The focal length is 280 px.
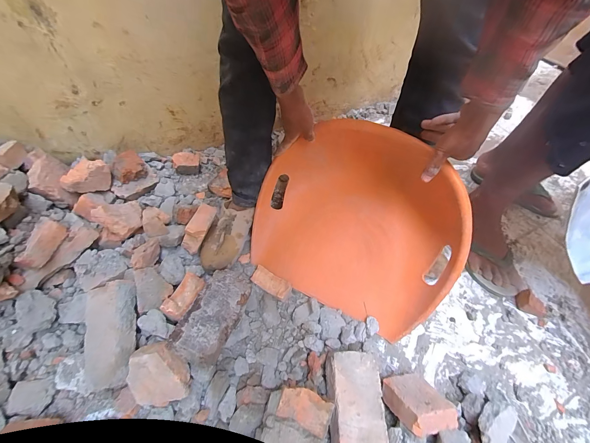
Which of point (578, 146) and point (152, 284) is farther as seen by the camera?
point (152, 284)

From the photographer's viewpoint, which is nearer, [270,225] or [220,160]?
[270,225]

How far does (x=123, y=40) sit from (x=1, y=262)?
49.3 centimetres

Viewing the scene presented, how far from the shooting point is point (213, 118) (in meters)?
0.84

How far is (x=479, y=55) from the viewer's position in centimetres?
33.7

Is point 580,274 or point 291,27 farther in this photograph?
point 580,274

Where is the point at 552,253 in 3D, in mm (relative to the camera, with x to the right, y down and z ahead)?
(708, 89, 778)

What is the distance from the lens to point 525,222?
2.776ft

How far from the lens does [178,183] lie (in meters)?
0.82

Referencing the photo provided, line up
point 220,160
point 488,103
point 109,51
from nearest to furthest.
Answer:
point 488,103 < point 109,51 < point 220,160

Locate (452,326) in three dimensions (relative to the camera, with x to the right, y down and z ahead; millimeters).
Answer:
(358, 238, 641)

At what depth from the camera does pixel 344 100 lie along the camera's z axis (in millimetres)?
1021

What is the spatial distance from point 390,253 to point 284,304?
261 mm

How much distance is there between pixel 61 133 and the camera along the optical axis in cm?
68.1

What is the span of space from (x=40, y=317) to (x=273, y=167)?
0.55 meters

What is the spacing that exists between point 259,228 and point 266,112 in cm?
26.5

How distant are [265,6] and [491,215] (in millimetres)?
687

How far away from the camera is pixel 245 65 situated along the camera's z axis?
0.48 metres

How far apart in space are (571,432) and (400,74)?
1081mm

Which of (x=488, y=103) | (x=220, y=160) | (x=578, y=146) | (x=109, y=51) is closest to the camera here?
(x=488, y=103)

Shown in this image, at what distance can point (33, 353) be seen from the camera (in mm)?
533

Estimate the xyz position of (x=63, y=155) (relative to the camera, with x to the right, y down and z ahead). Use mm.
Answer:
(-592, -167, 723)

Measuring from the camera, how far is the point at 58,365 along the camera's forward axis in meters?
0.52
